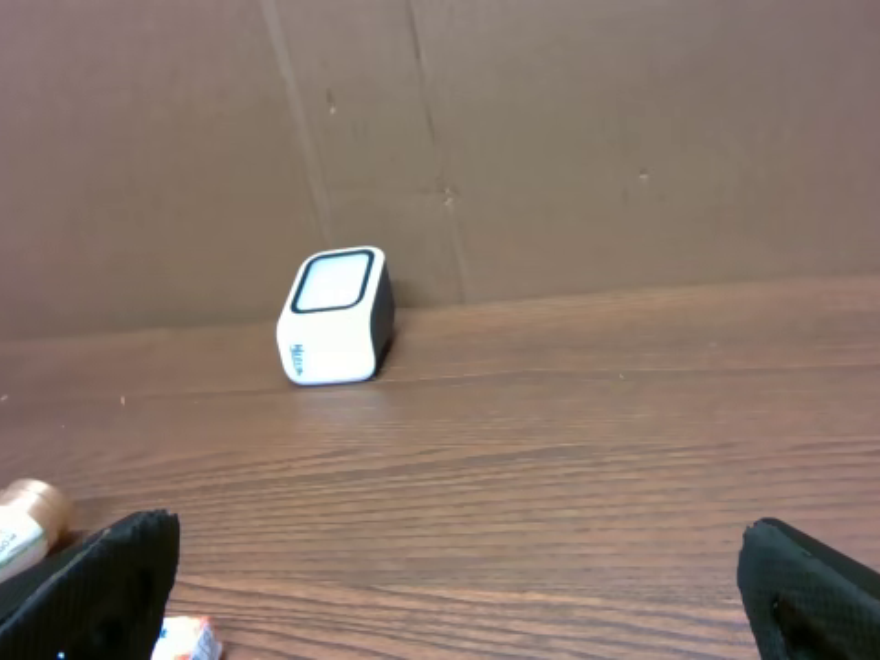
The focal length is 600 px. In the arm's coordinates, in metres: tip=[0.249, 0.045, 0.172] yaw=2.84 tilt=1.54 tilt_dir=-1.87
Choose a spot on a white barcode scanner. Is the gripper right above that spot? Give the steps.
White barcode scanner: pixel (336, 327)
Going straight down, the gripper lands: below the picture
Error right in the picture ≈ -0.133 m
Error up in the picture ≈ 0.393 m
Picture right, in the arm's axes = (cos(yaw), sin(yaw)) = (cos(2.84), sin(2.84)) = (-0.955, 0.297)
Picture up, in the arm's axes = (-sin(yaw), cos(yaw)) = (-0.297, -0.955)
Move = error right × picture right + error up × picture up = -0.133 × (-0.955, 0.297) + 0.393 × (-0.297, -0.955) = (0.010, -0.415) m
New position = tip + move = (0.249, 0.045) + (0.010, -0.415) = (0.259, -0.370) m
Length of the move = √(0.010² + (-0.415)²) = 0.415 m
Lined up (within 0.02 m)? 0.415 ≥ 0.02, so no
